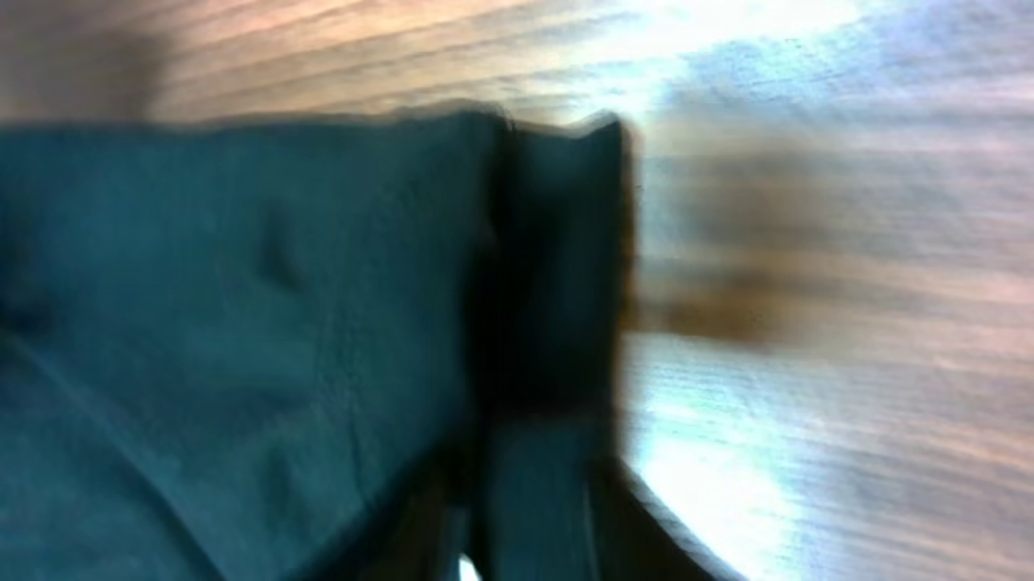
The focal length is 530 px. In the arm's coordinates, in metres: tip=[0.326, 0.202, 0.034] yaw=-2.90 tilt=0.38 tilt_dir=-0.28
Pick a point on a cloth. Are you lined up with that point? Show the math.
Cloth: pixel (244, 291)
Where the gripper would land: (560, 397)
Gap right in the image ≈ -0.091 m
Gap up in the image ≈ 0.019 m
Image right, in the arm's axes = (cos(yaw), sin(yaw)) = (cos(-2.90), sin(-2.90)) = (-0.971, -0.239)
Image up, in the arm's axes = (-sin(yaw), cos(yaw)) = (0.239, -0.971)
Move = gap right · image right + gap up · image up = -0.091 · (-0.971, -0.239) + 0.019 · (0.239, -0.971) = (0.093, 0.003) m
Goal = tip + move = (0.326, 0.202) + (0.093, 0.003) = (0.419, 0.205) m
Distance to move = √(0.093² + 0.003²) = 0.093 m
Lined up (within 0.02 m)? 0.093 ≥ 0.02, so no
